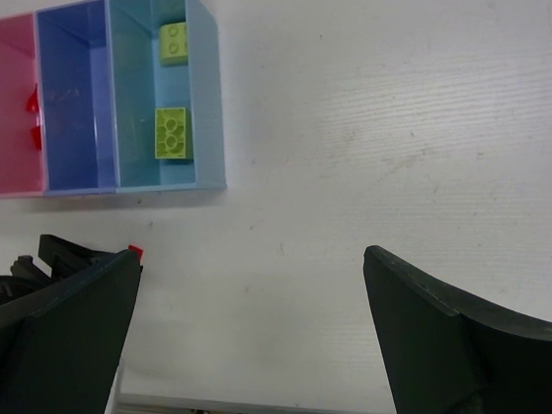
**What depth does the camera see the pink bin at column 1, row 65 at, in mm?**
around 381 mm

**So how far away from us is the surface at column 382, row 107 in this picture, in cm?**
around 34.9 cm

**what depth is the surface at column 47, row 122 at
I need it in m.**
around 0.346 m

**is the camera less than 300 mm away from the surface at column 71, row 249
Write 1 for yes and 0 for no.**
0

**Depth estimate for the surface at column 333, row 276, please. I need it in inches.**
around 14.3 in

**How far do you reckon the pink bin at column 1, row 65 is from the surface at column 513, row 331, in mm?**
around 476 mm

